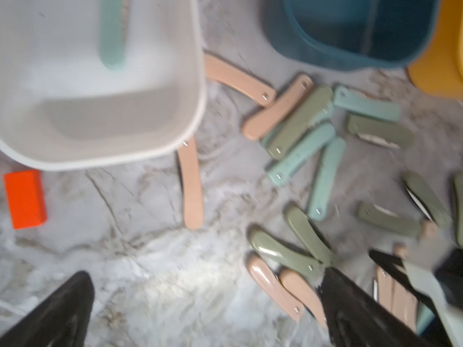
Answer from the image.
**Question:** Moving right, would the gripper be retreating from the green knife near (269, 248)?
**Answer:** no

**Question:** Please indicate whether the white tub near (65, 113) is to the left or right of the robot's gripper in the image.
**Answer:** left

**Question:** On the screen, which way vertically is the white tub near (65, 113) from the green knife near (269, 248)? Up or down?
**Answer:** up

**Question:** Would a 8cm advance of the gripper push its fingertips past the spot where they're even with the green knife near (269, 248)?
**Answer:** no

